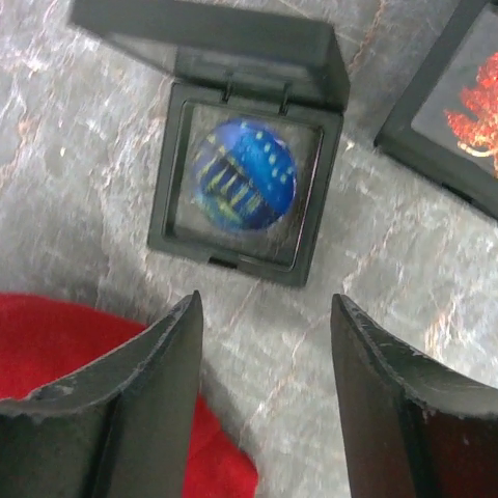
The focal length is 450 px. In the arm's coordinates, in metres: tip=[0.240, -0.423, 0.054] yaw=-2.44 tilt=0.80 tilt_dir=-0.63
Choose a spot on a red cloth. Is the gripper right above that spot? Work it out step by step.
Red cloth: at (17, 339)
Going straight down, the gripper lands at: (287, 287)
Offset right in the image ≈ -0.083 m
Offset up in the image ≈ -0.011 m
Image right, in the arm's axes = (cos(yaw), sin(yaw)) = (cos(-2.44), sin(-2.44)) = (-0.764, -0.645)
Image up, in the arm's axes = (-sin(yaw), cos(yaw)) = (0.645, -0.764)
Move = offset right * image right + offset up * image up = -0.083 * (-0.764, -0.645) + (-0.011) * (0.645, -0.764) = (0.056, 0.062) m
Target = tip + move = (0.240, -0.423) + (0.056, 0.062) = (0.296, -0.361) m
Distance to move = sqrt(0.056^2 + 0.062^2) = 0.084 m
Lined up (within 0.02 m)? 0.084 >= 0.02, so no
